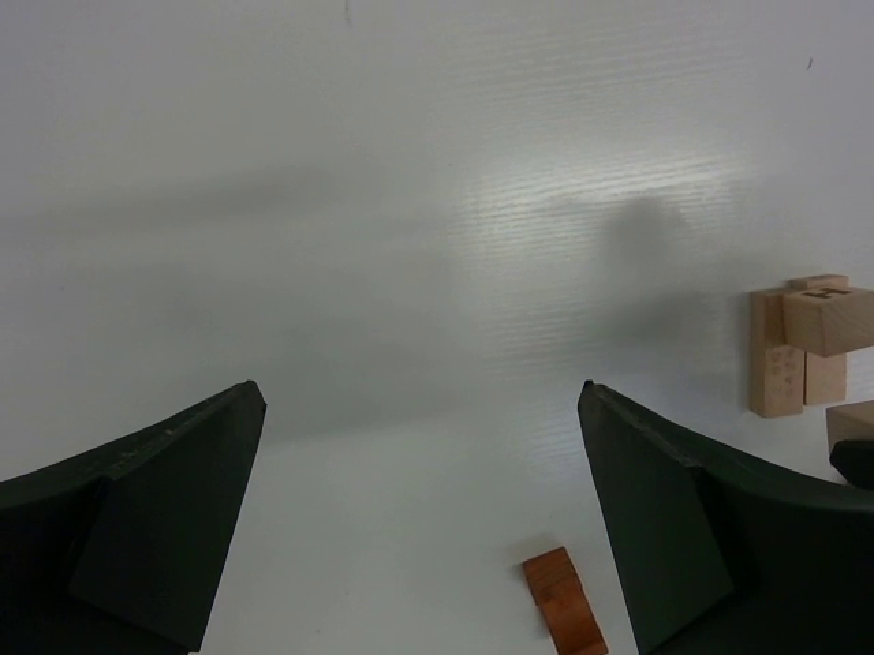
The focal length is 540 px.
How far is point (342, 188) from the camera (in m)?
0.286
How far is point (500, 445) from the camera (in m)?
0.321
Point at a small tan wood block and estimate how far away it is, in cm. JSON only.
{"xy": [774, 362], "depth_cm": 30.7}
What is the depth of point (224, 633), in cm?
33.6
